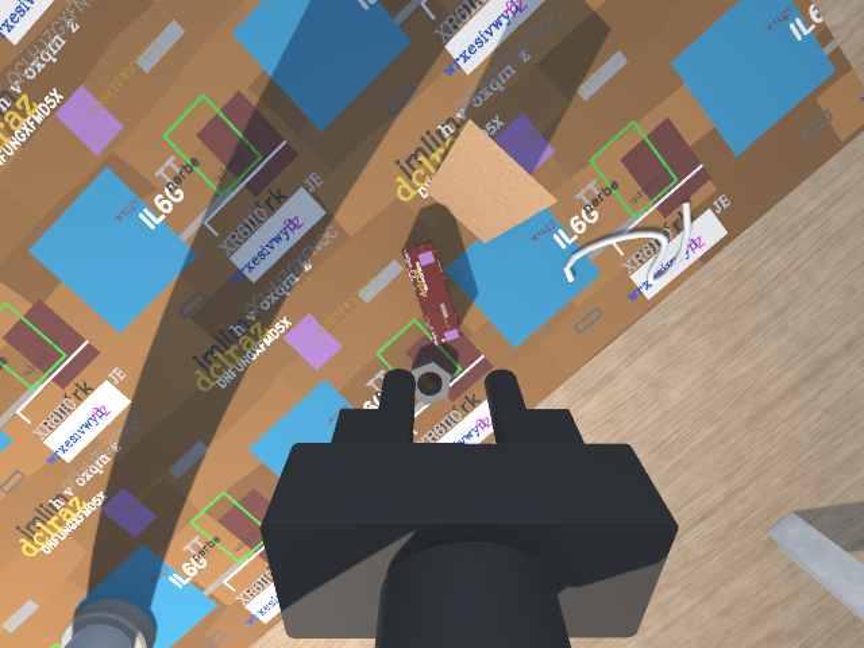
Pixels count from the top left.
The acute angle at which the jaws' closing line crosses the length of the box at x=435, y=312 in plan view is 71 deg.
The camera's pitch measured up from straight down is 12 deg.
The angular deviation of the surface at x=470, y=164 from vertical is 15 deg.
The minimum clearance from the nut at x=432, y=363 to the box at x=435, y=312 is 2.0cm.
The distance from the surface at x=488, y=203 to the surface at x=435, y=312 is 10.5cm.
